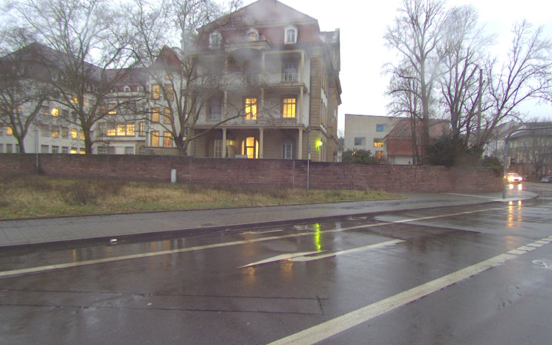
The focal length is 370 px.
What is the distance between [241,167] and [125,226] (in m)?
22.5

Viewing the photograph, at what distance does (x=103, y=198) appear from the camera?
42.0 feet

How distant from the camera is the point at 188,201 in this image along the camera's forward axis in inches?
555

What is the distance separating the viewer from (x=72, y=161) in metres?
36.5

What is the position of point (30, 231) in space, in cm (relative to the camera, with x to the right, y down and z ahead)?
(-541, 126, 786)

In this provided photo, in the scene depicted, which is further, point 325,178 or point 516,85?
point 516,85

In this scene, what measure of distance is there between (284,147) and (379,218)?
3117cm

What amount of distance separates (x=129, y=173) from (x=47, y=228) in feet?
89.8

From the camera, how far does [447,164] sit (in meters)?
33.3

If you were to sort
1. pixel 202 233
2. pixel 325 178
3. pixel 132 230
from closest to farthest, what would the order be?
pixel 132 230 < pixel 202 233 < pixel 325 178

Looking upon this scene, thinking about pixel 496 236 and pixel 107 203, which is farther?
pixel 107 203

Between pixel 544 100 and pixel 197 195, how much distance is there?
32920 millimetres

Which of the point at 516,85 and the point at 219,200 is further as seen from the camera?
the point at 516,85

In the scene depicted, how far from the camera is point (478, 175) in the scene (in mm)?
35698

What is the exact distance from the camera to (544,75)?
1246 inches

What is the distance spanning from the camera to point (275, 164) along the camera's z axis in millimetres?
30951

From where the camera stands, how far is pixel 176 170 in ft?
108

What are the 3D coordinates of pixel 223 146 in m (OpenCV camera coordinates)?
(-6.07, -2.94, 42.40)

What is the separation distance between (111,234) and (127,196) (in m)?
6.43

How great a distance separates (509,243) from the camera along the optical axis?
891 cm

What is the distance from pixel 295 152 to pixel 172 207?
3209 centimetres

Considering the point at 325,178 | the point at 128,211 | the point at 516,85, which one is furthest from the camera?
the point at 516,85

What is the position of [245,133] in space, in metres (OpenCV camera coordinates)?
(-3.71, -4.54, 44.84)
